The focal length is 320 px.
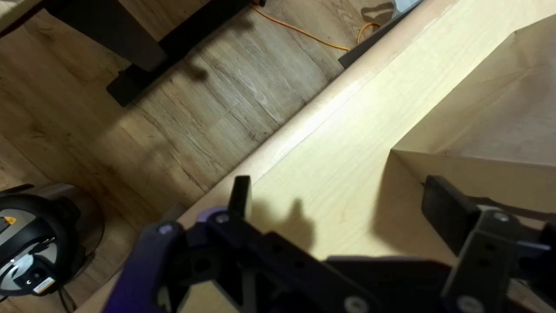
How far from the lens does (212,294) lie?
0.371 meters

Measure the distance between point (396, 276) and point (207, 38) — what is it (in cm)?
111.1

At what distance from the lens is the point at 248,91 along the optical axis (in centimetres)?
111.0

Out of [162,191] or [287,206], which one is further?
[162,191]

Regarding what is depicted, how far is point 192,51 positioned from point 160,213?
56.4 centimetres

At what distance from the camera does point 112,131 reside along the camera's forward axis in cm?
105.7

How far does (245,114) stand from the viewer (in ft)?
3.659

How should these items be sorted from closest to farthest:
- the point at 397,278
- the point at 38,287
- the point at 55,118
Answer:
1. the point at 397,278
2. the point at 38,287
3. the point at 55,118

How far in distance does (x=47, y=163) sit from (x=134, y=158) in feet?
0.883

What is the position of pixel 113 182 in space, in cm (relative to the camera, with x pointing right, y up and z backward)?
(-55.9, -8.3, -107.2)

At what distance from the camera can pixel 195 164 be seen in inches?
43.46

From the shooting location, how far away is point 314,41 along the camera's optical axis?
1.131 m

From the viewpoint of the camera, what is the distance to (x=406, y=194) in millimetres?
392

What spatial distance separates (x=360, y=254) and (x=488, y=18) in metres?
0.328

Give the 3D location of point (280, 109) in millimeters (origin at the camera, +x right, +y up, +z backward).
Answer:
(1, 170, -1132)

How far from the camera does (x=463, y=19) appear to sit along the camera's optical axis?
384 mm

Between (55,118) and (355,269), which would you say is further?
(55,118)

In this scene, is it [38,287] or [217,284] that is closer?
[217,284]

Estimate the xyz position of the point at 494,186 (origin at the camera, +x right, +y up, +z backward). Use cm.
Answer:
(17.3, -2.3, -25.7)

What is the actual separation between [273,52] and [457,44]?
797 mm

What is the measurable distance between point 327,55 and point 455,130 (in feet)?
2.974

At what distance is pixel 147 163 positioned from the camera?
42.57 inches

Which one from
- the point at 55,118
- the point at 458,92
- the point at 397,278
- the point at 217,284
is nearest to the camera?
the point at 397,278
